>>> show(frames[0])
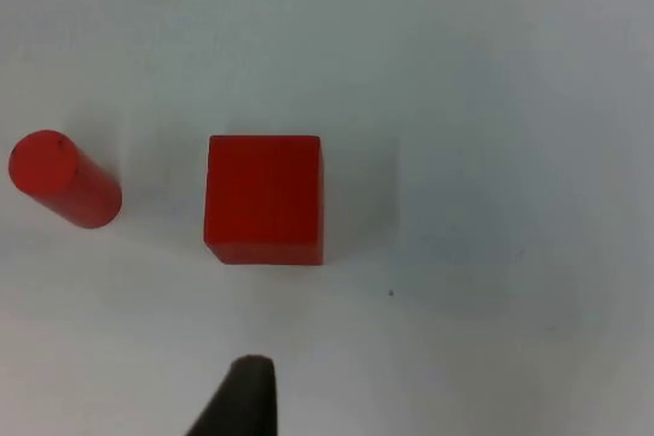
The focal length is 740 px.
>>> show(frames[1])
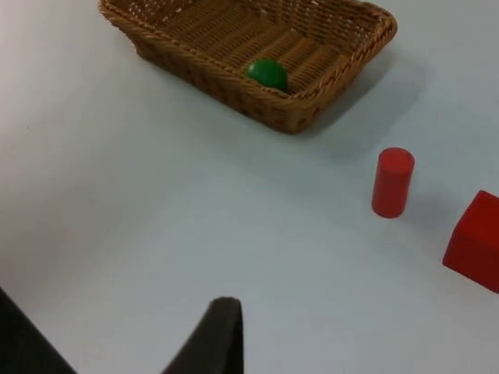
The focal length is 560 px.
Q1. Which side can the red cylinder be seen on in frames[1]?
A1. Right.

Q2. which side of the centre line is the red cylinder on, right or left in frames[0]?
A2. Left.

